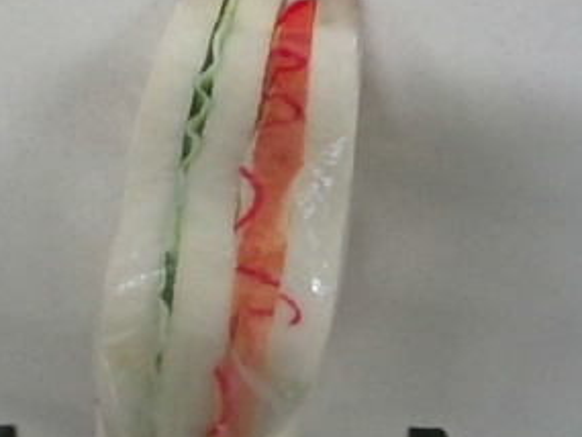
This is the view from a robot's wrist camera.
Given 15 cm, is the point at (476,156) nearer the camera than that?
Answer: no
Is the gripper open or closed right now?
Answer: It looks open.
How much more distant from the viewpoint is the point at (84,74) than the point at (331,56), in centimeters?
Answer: 3.3
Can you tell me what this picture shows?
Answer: It shows what looks like a wrapped sandwich with green and orange-red layers between white slices, lying on a plain pale grey surface.
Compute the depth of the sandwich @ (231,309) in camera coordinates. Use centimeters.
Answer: 15.5
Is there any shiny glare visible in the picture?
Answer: Yes, there are bright reflections on the clear wrapping.
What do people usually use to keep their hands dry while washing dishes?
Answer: Rubber gloves
